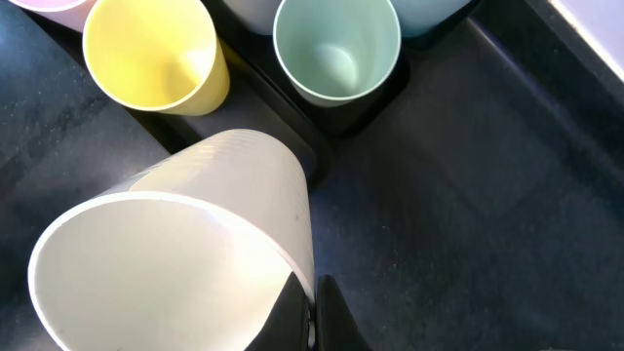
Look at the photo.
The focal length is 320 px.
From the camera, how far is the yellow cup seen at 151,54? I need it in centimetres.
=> 22.6
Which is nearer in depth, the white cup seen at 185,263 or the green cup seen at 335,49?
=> white cup
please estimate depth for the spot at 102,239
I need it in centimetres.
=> 9.4
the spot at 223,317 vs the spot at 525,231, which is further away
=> spot at 525,231
